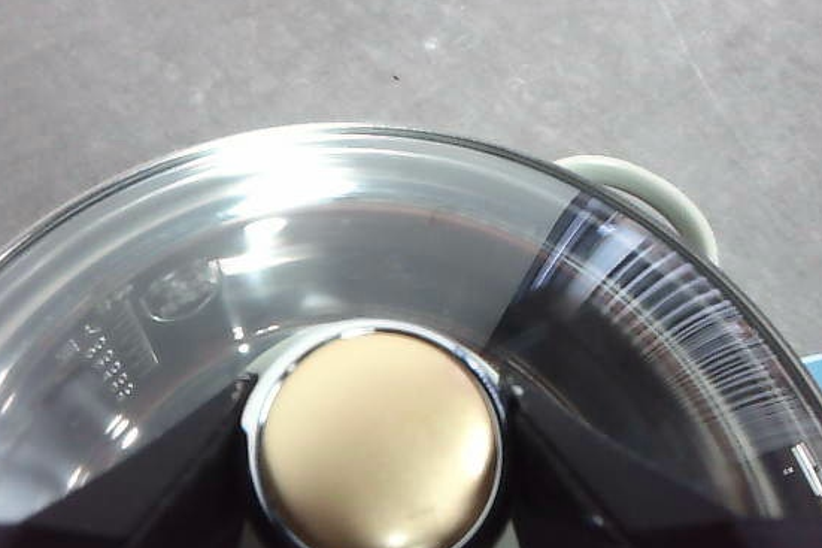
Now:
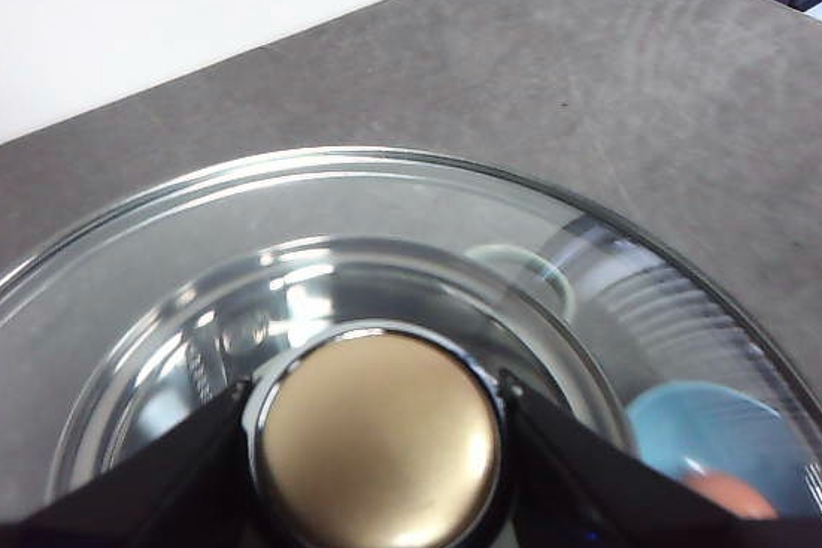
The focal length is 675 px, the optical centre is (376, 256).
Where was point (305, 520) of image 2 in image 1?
moved
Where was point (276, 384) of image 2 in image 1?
moved
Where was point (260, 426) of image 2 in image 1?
moved
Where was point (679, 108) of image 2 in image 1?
out of view
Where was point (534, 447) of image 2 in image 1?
on the gripper
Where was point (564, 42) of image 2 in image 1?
out of view
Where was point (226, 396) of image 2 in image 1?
on the gripper
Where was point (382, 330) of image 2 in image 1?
moved
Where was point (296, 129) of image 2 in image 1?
out of view
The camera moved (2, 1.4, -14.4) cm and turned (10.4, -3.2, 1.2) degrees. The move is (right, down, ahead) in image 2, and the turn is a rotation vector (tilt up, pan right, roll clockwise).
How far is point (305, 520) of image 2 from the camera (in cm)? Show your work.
Same point in image 1: it moved, so can't triangulate
Estimated depth: about 9.3 cm
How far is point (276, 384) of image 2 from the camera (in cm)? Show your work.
Same point in image 1: it moved, so can't triangulate
Estimated depth: about 10.5 cm
